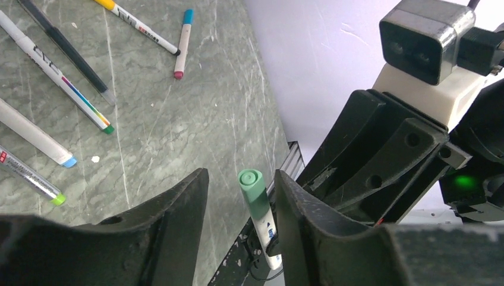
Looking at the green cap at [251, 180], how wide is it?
1.2 cm.
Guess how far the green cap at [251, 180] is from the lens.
12.4 cm.
